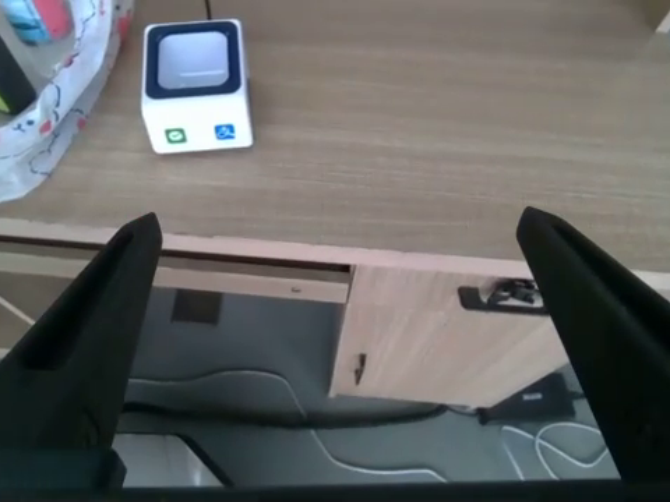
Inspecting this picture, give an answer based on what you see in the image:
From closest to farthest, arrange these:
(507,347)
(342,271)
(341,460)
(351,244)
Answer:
(351,244) → (342,271) → (507,347) → (341,460)

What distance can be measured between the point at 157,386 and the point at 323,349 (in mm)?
396

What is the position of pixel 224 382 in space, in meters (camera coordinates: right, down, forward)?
(-0.258, 0.306, 1.041)

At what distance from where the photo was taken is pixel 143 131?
1.471 ft

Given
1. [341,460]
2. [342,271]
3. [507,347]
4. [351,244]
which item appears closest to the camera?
[351,244]

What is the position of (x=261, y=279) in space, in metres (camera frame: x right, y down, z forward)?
(-0.079, 0.031, 0.485)

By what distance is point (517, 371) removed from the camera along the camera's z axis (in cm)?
74.2

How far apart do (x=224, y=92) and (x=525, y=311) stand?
1.219 feet

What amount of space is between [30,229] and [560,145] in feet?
1.71

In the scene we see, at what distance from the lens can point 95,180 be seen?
414mm

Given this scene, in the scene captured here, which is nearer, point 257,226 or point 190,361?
point 257,226

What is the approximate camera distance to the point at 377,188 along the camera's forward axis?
17.06 inches

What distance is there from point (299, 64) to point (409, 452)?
0.85 metres

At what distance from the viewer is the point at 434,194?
0.43 metres

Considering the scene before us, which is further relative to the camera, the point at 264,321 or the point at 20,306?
the point at 264,321

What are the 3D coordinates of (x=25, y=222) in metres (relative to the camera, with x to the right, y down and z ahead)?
(-0.277, -0.026, 0.388)

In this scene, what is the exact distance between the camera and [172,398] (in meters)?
1.01

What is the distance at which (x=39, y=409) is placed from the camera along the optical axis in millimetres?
65

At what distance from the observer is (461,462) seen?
1.02 metres

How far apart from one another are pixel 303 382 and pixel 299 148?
0.73 m

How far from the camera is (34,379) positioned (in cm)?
6.9

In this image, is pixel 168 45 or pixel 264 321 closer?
pixel 168 45
